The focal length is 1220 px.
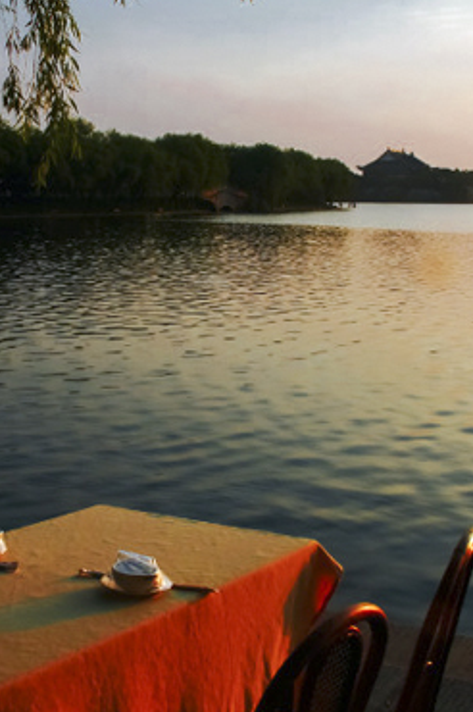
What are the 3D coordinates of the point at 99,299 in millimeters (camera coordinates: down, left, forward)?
(-1477, 3584, 31660)

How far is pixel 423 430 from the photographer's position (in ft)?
49.1

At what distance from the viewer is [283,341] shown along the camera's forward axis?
2347cm

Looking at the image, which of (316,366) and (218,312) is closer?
(316,366)

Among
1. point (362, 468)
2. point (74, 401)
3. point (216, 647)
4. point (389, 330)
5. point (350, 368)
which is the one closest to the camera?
point (216, 647)

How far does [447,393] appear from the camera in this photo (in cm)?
1780

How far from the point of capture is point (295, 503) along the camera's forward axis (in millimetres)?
11248

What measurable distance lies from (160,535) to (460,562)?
1320 mm

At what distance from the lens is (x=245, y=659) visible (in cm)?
385

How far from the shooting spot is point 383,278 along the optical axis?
142 feet

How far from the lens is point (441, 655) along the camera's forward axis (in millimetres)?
3382

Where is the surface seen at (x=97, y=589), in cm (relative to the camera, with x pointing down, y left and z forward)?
(69, 41, 361)

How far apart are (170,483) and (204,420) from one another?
336 cm

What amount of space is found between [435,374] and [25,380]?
647cm

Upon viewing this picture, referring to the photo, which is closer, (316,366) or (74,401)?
(74,401)

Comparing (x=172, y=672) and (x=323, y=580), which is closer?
(x=172, y=672)

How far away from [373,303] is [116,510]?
28.6 metres

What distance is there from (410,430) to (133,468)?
12.9 feet

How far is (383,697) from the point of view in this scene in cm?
534

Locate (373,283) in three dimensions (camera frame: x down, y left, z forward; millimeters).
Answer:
(-2378, -4513, 40287)

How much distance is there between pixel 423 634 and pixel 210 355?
59.4 feet

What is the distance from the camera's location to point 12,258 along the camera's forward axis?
161ft

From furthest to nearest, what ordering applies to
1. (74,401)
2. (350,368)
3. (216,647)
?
(350,368), (74,401), (216,647)
